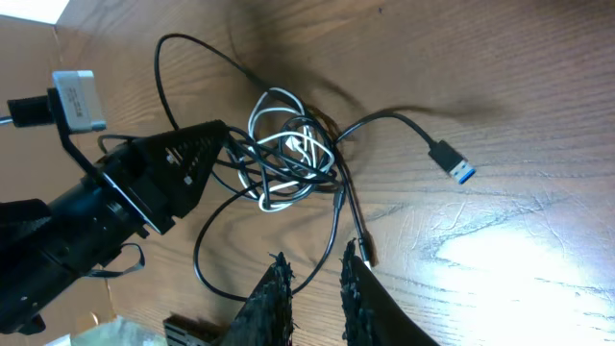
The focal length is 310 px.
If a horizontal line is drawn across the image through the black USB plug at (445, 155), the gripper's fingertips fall below it.
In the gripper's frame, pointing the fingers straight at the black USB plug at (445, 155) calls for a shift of 4.5 inches right and 0.9 inches down.
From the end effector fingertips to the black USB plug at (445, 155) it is 8.1 inches.
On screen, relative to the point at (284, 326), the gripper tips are higher.
